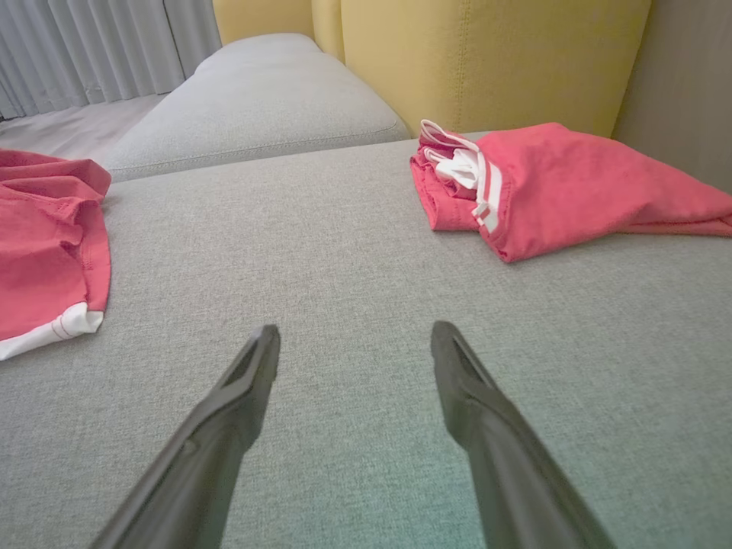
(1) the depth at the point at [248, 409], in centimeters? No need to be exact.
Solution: 8 centimetres
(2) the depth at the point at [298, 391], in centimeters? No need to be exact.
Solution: 17 centimetres
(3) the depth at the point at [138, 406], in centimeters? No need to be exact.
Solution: 16 centimetres
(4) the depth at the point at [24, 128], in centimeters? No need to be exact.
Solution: 270 centimetres
